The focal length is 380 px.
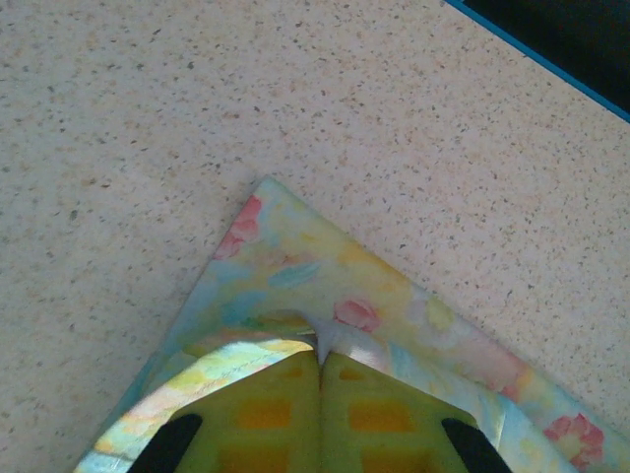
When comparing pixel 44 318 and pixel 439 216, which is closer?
pixel 44 318

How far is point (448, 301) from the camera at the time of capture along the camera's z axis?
0.247m

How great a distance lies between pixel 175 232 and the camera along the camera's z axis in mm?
208

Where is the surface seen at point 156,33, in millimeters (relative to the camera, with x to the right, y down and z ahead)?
(-92, -116, 219)

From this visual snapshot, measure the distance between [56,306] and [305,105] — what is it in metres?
0.176

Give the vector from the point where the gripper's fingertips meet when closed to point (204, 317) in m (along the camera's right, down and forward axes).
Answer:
(-0.060, 0.009, 0.111)

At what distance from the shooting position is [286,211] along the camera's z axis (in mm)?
222

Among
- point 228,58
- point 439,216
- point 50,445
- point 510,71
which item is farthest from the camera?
point 510,71

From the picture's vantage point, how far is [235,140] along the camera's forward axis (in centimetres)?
22.3

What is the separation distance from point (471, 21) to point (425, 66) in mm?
59

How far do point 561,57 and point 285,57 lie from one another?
0.753ft

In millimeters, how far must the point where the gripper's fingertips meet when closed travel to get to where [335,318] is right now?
133

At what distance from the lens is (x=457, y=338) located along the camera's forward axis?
24.4cm

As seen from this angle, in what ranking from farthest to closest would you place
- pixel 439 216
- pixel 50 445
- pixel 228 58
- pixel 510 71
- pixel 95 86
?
1. pixel 510 71
2. pixel 439 216
3. pixel 228 58
4. pixel 95 86
5. pixel 50 445

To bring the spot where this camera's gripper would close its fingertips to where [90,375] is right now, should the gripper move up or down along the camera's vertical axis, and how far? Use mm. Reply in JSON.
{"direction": "down", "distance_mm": 35}

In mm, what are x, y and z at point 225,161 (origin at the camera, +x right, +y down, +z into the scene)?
(-51, -43, 220)

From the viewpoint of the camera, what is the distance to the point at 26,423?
0.588 ft

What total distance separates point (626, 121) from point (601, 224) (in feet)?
0.328

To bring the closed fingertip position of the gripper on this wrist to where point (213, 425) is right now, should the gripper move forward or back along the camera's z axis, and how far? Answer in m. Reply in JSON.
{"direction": "back", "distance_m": 0.032}

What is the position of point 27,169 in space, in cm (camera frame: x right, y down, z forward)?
(-14.6, -3.3, 19.3)

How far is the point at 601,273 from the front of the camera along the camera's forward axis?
0.284 metres

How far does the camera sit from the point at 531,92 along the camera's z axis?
288 millimetres

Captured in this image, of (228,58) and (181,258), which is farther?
(228,58)

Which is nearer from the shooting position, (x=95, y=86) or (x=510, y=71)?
(x=95, y=86)

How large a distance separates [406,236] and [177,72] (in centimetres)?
16.8

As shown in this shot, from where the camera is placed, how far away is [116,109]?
0.208 meters

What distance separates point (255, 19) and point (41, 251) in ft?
0.590
